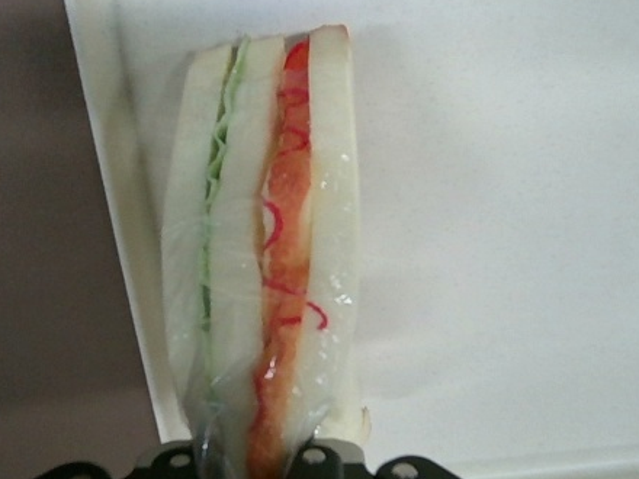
**Question:** Give me the direct distance from the spot at pixel (513, 102) to the sandwich near (260, 286). A rough figure will do.
**Answer:** 121 mm

**Question:** I want the one farther from the camera, the sandwich near (260, 286) or the spot at pixel (513, 102).
**Answer:** The spot at pixel (513, 102)

**Question:** Compare the depth of the spot at pixel (532, 61) and the spot at pixel (389, 257). Which is farther?
**Answer:** The spot at pixel (389, 257)

**Question:** Which is at less depth: the spot at pixel (53, 293) or the spot at pixel (204, 177)?
**Answer:** The spot at pixel (204, 177)

**Question:** Looking at this photo, what's the depth of the spot at pixel (532, 116)? A rough figure will do.
**Answer:** 199 mm

